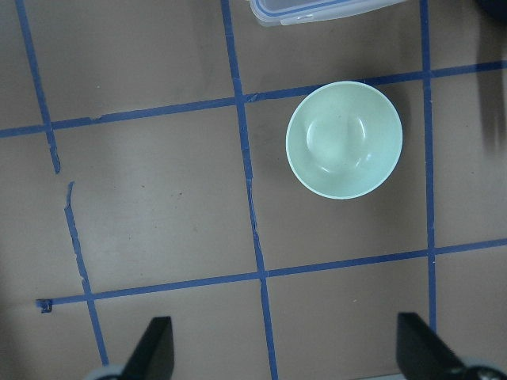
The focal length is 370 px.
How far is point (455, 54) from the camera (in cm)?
46.1
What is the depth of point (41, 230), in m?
0.50
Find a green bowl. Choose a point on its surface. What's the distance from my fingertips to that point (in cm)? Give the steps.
Where the fingertips would meet: pixel (282, 322), depth ≈ 16.0 cm
Green bowl: pixel (344, 140), depth ≈ 47.9 cm
Ahead = object depth - fingertip depth = 47.9 - 16.0 = 31.9 cm
Right of the fingertips ≈ 10.4 cm
Down from the fingertips ≈ -12.2 cm
Straight-line distance = sqrt(ahead^2 + right^2 + down^2) = sqrt(31.9^2 + 10.4^2 + (-12.2)^2) = 35.7 cm
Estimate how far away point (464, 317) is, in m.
0.54
